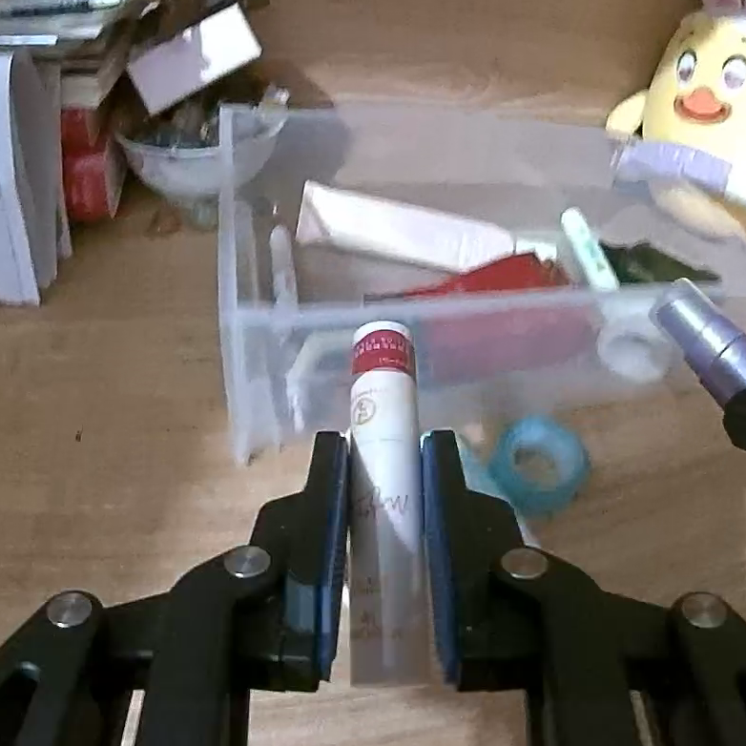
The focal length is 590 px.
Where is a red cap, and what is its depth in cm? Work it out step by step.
Pixel: (383, 349)
Edges: (352, 351), (413, 350)
Size in the image = sqrt((413 - 352)^2 + (351 - 350)^2) = 61 px
Physical size: about 1.4 cm
Distance = focal length * physical size / size in the image = 590 * 1.4 / 61 = 13.5 cm
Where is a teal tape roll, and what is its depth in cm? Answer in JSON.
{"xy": [542, 465], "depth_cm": 23.2}
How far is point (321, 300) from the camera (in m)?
0.287
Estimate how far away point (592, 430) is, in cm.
25.2
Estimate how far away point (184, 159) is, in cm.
29.8
